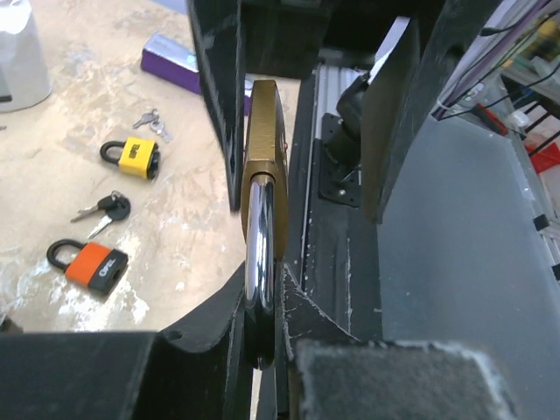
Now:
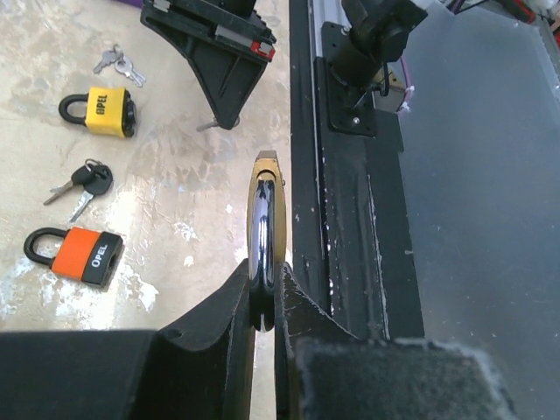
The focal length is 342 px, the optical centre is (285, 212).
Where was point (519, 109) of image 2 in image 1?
[490, 203]
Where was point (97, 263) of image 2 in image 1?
[104, 273]
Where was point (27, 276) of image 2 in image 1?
[43, 276]
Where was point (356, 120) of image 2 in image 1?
[342, 192]
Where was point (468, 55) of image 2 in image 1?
[447, 153]
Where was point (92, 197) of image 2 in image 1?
[110, 221]
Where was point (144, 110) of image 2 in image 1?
[166, 161]
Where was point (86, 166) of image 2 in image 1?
[111, 196]
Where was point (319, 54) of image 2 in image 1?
[318, 137]
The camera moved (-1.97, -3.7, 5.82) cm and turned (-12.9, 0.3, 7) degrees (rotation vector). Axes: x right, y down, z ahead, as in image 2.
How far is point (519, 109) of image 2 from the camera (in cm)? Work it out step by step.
Same point in image 1: (490, 203)
Lens distortion: small
Without the rotation = (490, 203) rotated by (12.9, -0.3, -7) degrees = (488, 98)
Disparity in x = 488 - 519 = -31 px
Pixels from centre = 488 - 285 = 203 px
Depth = (focal length * move right - pixels from centre * move ahead) / disparity = (342 * (-1.97) - 203 * 5.82) / (-31) = (-673.74 - 1181.46) / (-31) = -1855.2 / (-31) = 59.8 cm
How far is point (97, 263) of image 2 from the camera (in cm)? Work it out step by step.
Same point in image 1: (104, 273)
Lens distortion: small
Without the rotation = (104, 273) rotated by (12.9, -0.3, -7) degrees = (110, 217)
Disparity in y = 217 - 263 = -46 px
Pixels from centre = 217 - 212 = 5 px
Depth = (focal length * move down - pixels from centre * move ahead) / disparity = (342 * (-3.7) - 5 * 5.82) / (-46) = (-1265.4 - 29.1) / (-46) = -1294.5 / (-46) = 28.1 cm
